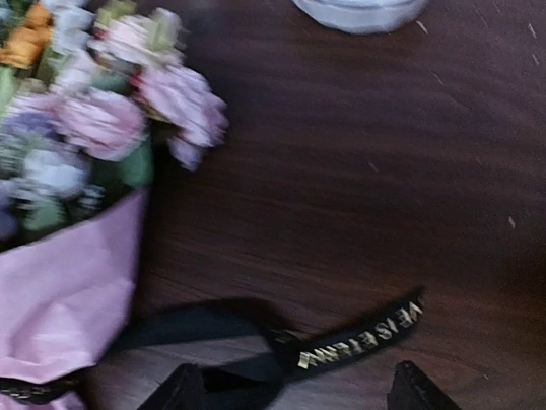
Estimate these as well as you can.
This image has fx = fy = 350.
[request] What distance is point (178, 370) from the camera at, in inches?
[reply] about 3.4 inches
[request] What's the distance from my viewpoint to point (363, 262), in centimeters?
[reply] about 21.0 centimeters
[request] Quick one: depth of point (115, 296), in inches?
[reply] about 7.8 inches
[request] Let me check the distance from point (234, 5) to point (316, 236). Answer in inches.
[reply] about 8.7 inches
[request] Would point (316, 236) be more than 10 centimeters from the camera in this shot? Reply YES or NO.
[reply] YES
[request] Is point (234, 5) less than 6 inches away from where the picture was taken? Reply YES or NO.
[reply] NO
